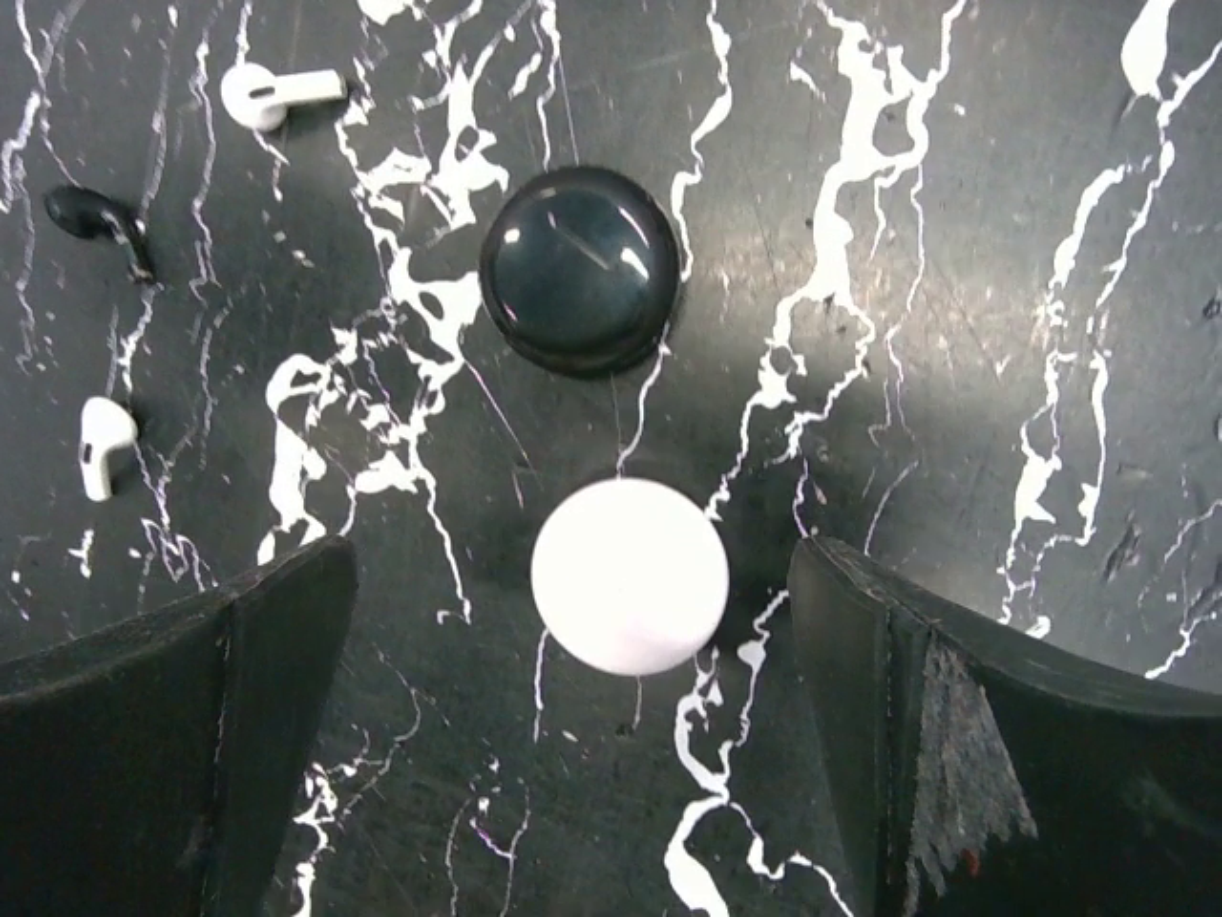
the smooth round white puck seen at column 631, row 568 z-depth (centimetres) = 18
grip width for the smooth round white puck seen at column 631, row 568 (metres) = 0.05
